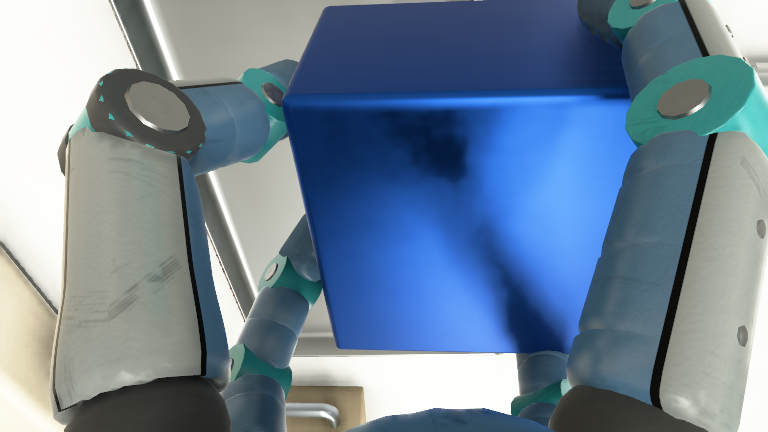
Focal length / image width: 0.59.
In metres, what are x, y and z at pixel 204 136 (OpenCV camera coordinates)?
(-0.027, -0.012, 0.068)

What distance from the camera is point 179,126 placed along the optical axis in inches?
2.54

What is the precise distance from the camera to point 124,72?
6.3 cm

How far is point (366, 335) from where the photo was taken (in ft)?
0.415

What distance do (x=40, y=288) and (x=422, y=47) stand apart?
1.273ft

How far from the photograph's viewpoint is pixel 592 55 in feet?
0.282

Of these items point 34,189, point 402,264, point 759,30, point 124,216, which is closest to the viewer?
point 124,216

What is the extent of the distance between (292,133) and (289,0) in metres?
0.150

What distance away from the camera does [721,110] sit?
5.4 centimetres

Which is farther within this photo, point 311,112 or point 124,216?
point 311,112

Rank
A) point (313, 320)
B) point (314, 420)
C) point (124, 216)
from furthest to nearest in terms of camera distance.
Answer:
point (314, 420) > point (313, 320) > point (124, 216)

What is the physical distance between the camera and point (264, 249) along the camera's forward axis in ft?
1.039

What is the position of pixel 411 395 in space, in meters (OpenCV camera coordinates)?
(0.027, 0.178, 0.458)

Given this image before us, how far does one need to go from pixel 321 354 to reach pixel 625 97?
335 millimetres

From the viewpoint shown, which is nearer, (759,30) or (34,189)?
(759,30)

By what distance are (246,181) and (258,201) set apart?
0.053 ft

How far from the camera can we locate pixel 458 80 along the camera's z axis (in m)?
0.081

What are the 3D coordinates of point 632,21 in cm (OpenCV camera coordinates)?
(4.1, -3.2, 7.5)

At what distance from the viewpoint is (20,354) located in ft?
1.093

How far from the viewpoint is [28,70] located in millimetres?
235

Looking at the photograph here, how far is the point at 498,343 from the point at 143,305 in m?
0.099

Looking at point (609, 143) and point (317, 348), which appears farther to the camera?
point (317, 348)

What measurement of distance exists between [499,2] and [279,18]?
0.437ft
